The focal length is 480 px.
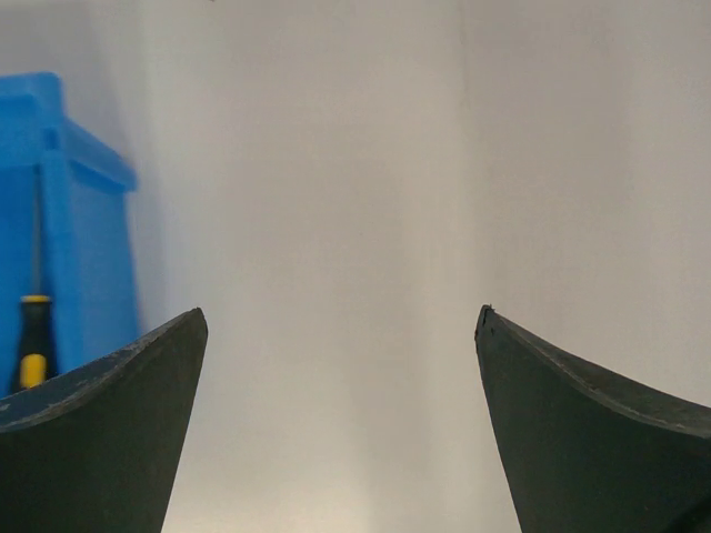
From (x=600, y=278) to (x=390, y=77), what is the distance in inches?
9.02

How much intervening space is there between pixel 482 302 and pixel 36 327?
1.070ft

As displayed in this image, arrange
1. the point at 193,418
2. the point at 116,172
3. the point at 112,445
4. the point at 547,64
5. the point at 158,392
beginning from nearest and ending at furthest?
1. the point at 112,445
2. the point at 158,392
3. the point at 116,172
4. the point at 193,418
5. the point at 547,64

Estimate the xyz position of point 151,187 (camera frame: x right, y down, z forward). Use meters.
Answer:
(-0.156, -0.061, 0.361)

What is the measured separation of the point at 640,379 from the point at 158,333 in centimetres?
38.4

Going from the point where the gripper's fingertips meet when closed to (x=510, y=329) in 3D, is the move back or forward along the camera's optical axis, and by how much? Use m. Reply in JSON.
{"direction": "back", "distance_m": 0.026}

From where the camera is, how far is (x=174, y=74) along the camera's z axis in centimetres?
36.6

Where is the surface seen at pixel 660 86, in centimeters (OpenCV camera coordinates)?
(24.7, -14.7, 39.1)

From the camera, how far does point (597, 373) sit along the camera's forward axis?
9.6cm

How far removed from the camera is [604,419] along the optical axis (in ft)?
0.251

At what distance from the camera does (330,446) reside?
36.2 cm

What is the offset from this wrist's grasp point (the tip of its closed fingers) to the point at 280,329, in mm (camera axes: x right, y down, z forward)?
(-52, 31, 213)

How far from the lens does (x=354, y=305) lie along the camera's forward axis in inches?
14.45

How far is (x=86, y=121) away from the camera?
361mm

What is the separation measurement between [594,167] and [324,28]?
0.241 meters

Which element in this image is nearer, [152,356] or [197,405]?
[152,356]

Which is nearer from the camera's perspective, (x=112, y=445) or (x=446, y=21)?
(x=112, y=445)

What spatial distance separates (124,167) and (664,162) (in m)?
0.417

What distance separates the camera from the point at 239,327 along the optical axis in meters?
0.361

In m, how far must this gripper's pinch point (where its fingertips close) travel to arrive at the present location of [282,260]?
0.223

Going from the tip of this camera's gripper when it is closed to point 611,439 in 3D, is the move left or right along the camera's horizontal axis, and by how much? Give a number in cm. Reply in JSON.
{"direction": "right", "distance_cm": 4.4}

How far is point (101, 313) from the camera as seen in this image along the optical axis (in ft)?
0.915

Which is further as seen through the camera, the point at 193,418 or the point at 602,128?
the point at 602,128

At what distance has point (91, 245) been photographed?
0.913 ft

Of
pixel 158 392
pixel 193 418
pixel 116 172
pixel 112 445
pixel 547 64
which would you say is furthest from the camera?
pixel 547 64

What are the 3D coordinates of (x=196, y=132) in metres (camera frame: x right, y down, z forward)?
(-0.123, -0.103, 0.365)

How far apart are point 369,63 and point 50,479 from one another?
36.5 centimetres
